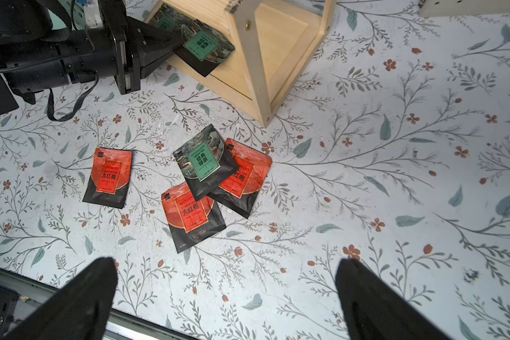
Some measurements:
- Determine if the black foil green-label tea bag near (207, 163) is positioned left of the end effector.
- Yep
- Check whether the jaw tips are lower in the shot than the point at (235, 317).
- Nope.
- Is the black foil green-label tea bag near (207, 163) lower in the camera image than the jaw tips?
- Nope.
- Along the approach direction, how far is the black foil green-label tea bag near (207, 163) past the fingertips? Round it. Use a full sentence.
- The forward distance from the fingertips along the approach axis to the black foil green-label tea bag near (207, 163) is 25cm.
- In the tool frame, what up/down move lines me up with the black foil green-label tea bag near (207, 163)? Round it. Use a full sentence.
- In gripper coordinates, the vertical correction needed to align with the black foil green-label tea bag near (207, 163) is 11cm down.
